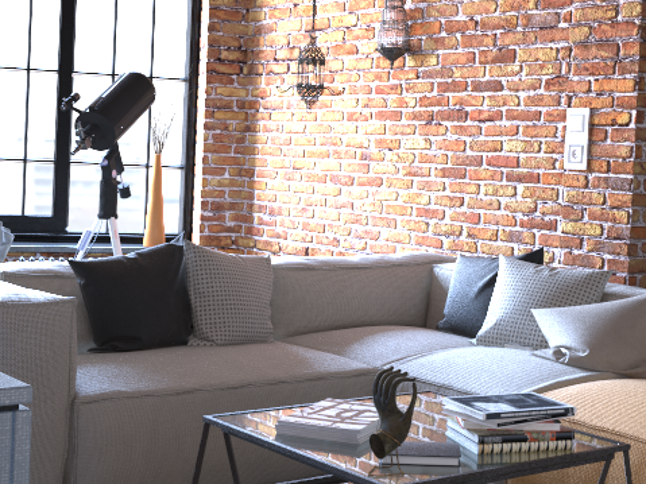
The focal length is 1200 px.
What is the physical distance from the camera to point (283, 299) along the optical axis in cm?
475

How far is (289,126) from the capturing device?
6.65 metres

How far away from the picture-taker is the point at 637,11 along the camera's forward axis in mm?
4620

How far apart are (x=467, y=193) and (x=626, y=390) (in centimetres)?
200

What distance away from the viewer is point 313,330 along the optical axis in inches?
189

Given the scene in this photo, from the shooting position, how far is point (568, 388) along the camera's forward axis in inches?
145

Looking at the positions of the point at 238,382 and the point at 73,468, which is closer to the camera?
the point at 73,468

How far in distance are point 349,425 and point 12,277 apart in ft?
5.56

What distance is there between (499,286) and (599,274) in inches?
15.2

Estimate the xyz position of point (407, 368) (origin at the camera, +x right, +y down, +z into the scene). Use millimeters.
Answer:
(292, 433, 4100)

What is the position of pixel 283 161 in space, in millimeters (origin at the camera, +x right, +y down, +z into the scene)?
(-215, -452, 6700)

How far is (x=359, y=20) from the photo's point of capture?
613cm

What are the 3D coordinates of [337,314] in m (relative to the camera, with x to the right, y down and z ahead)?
(0.06, 0.29, 4.83)

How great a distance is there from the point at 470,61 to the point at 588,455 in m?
2.93

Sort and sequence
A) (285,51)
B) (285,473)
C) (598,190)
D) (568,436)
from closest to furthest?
1. (568,436)
2. (285,473)
3. (598,190)
4. (285,51)

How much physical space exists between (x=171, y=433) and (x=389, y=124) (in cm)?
266

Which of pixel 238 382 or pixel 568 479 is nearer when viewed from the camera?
pixel 568 479

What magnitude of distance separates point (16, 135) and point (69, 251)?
37.9m

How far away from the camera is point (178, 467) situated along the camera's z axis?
369 centimetres

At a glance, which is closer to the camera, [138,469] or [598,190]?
[138,469]

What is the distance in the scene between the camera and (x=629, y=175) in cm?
467

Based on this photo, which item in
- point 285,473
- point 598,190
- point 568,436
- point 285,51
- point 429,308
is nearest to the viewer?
point 568,436

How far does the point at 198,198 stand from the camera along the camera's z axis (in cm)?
707
